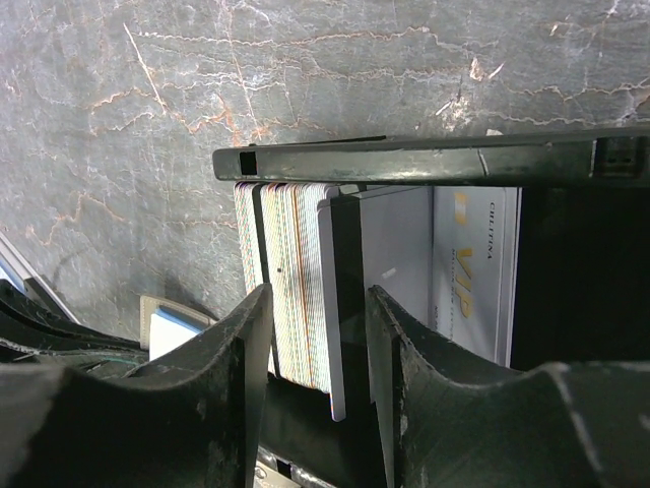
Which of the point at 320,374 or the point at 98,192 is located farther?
the point at 98,192

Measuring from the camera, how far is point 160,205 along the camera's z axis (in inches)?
11.65

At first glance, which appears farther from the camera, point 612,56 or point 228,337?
point 612,56

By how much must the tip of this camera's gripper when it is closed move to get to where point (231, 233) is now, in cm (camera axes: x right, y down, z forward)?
(-5.7, -2.5, 10.6)

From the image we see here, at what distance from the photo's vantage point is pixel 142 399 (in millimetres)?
44

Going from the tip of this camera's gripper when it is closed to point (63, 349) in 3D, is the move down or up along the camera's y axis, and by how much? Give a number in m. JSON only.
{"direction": "down", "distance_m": 0.056}

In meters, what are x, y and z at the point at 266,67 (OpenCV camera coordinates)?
(-0.029, -0.092, 0.205)

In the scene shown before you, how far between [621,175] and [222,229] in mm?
223

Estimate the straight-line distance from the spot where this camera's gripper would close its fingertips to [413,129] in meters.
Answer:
0.079

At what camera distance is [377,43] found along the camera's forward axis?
0.167 meters

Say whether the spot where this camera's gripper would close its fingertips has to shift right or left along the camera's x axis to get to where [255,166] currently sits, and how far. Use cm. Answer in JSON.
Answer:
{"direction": "left", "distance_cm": 1.9}

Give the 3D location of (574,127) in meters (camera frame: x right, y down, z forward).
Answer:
(0.085, -0.040, 0.134)

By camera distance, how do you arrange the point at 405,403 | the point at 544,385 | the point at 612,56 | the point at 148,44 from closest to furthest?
the point at 544,385
the point at 405,403
the point at 612,56
the point at 148,44

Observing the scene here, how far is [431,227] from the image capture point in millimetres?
150

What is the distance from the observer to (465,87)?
15.1 cm

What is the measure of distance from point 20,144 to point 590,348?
537 millimetres

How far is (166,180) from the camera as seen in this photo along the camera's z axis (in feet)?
0.931

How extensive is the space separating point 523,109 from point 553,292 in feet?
0.216

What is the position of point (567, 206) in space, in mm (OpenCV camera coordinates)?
(80, -13, 129)

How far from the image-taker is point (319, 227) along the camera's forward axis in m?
0.120

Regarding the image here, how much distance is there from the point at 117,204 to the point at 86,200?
5.7 centimetres

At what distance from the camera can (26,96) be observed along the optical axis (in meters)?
0.390

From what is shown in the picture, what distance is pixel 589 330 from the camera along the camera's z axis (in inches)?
5.37

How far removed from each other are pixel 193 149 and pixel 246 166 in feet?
0.481

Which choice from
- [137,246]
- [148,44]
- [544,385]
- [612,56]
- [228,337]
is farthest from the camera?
[137,246]

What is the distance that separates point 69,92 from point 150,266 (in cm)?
16.6

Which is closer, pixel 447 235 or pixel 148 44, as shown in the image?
pixel 447 235
